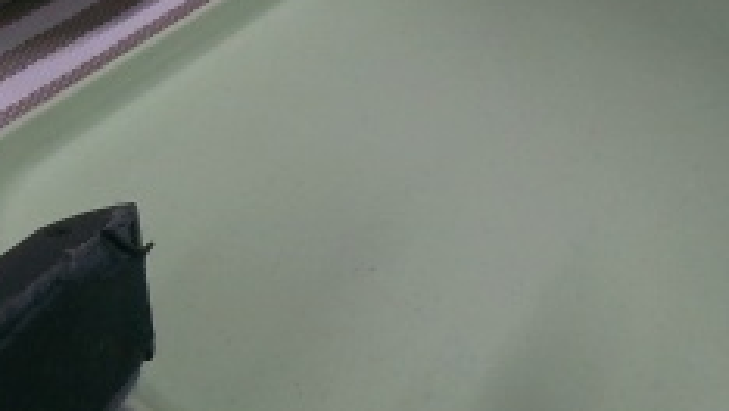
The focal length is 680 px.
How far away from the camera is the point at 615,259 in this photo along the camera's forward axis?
0.19m

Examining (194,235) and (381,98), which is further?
(381,98)

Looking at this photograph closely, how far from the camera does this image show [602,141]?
0.22 m

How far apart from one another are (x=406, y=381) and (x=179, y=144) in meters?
0.10

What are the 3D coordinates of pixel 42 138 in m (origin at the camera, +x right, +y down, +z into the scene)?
(-0.090, -0.019, 0.197)

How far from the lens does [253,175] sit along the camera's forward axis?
0.20 metres

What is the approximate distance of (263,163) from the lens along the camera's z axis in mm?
204

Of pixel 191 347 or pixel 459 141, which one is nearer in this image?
pixel 191 347

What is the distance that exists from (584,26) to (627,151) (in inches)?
2.59

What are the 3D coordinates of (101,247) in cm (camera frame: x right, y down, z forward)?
(-3.0, 0.5, 7.9)

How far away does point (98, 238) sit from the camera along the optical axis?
7.9cm

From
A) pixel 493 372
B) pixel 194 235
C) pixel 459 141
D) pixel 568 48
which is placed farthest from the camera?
pixel 568 48

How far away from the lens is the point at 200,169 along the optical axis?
0.20 meters

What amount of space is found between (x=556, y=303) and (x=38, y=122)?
5.96 inches

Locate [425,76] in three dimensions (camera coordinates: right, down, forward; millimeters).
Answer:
(21, -45, 232)

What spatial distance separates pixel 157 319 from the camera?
0.562 feet

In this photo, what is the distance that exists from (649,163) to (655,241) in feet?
0.10

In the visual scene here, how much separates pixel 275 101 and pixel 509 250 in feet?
0.29

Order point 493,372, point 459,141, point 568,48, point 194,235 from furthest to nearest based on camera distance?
point 568,48
point 459,141
point 194,235
point 493,372

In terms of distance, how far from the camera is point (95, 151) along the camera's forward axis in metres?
0.20

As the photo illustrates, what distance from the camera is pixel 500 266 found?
18.6 centimetres

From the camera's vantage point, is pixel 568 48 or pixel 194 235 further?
pixel 568 48
